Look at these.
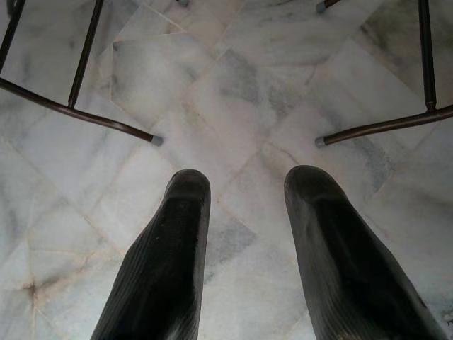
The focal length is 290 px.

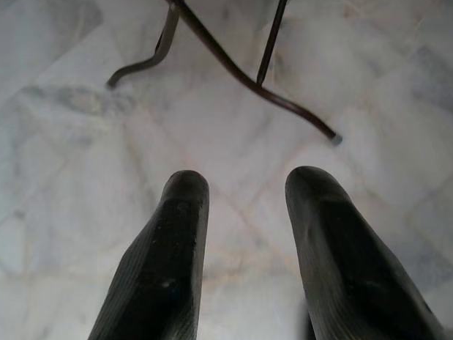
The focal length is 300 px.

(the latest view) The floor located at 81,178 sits 0.798 m from the camera.
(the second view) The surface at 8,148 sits 0.860 m from the camera.
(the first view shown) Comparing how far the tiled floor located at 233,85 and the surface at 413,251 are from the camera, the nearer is the surface at 413,251.
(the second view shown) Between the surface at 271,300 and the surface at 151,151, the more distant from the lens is the surface at 151,151.
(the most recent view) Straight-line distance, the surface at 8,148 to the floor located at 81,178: 0.254 m.
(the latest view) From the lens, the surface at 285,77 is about 0.803 m away.
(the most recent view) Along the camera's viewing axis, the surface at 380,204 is 0.662 m out.
